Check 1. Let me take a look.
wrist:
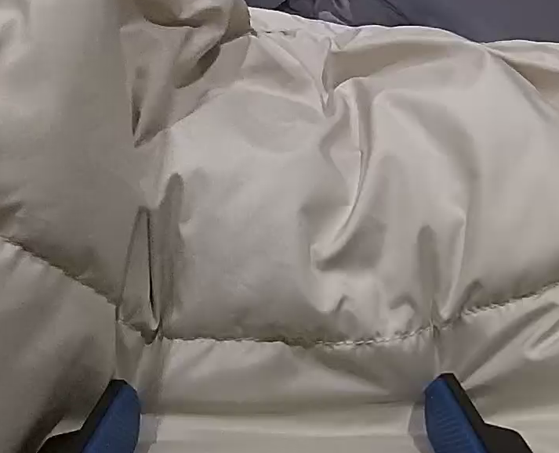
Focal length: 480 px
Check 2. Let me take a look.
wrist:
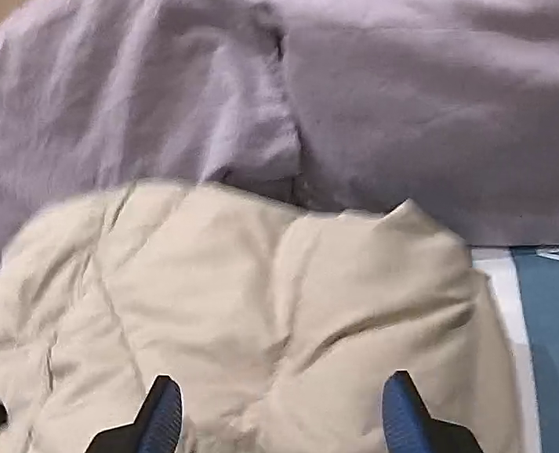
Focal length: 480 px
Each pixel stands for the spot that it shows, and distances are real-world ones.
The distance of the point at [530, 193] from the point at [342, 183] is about 13 centimeters.
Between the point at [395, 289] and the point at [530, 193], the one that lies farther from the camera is the point at [530, 193].
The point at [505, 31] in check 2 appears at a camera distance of 24 centimeters.
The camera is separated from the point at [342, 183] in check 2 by 35 centimeters.
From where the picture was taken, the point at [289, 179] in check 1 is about 12 centimeters away.
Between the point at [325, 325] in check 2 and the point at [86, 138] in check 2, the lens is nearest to the point at [325, 325] in check 2.
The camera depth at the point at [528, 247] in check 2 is 31 centimeters.
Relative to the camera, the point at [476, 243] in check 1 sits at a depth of 11 centimeters.
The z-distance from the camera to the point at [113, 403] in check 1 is 10 centimeters.
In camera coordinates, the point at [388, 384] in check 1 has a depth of 11 centimeters.
